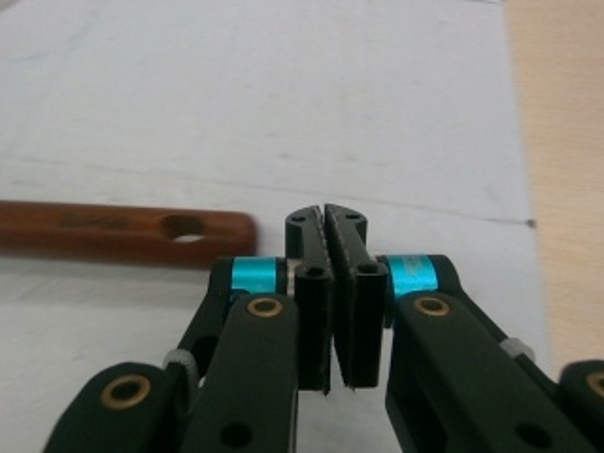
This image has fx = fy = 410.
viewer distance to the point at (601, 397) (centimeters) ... 5.3
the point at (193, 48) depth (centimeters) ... 18.5
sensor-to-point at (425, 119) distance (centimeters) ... 16.5
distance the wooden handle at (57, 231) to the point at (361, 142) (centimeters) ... 11.0
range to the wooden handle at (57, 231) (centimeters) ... 12.2
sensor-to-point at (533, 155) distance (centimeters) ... 15.8
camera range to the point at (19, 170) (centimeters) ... 15.1
